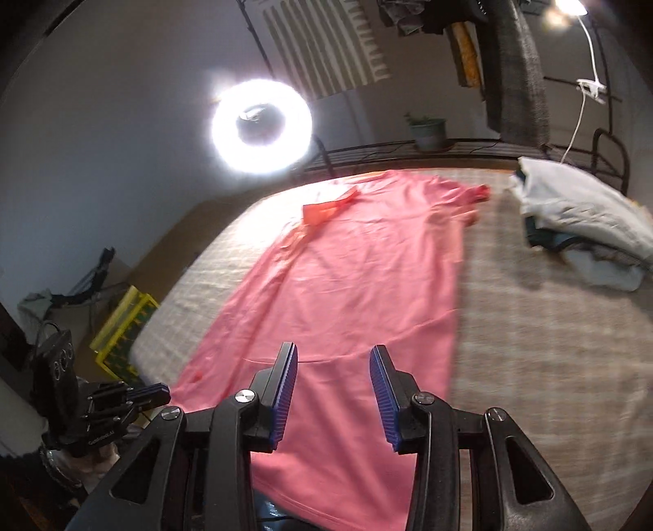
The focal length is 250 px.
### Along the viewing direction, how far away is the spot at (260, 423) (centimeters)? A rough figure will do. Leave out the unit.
7

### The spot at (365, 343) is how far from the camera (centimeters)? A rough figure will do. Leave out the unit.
25

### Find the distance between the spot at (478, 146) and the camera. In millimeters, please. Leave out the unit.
741

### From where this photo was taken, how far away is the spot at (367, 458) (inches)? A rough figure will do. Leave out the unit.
7

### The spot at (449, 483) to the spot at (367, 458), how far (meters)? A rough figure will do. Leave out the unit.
0.16

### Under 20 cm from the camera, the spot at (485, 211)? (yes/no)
No

